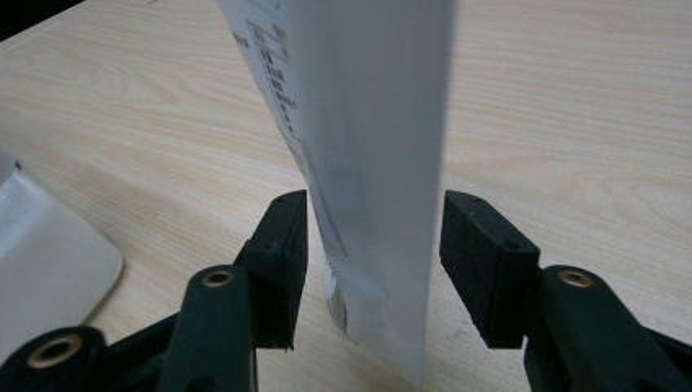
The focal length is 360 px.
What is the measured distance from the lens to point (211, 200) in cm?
19.3

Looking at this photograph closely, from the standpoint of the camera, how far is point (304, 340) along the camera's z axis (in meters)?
0.14

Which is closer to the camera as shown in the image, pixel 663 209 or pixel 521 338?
pixel 521 338

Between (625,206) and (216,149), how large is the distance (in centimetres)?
21.9

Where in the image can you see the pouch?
(368,123)

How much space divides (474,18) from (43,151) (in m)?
0.34

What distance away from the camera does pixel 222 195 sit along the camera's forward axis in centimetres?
19.5

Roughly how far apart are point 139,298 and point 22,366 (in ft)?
0.40

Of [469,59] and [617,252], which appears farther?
[469,59]

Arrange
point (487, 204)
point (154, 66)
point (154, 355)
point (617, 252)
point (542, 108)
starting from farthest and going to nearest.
point (154, 66)
point (542, 108)
point (617, 252)
point (487, 204)
point (154, 355)

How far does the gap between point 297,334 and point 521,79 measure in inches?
8.11

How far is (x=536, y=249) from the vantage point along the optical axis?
71mm

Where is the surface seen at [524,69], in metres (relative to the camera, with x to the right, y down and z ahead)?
(0.120, -0.084, 0.235)

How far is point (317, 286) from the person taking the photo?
0.499ft

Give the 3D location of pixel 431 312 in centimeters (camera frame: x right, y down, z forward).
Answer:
(3.4, 4.6, 13.9)

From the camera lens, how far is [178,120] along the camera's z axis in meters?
0.25

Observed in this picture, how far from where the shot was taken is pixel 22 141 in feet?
0.84

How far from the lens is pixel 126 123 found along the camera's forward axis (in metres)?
0.25
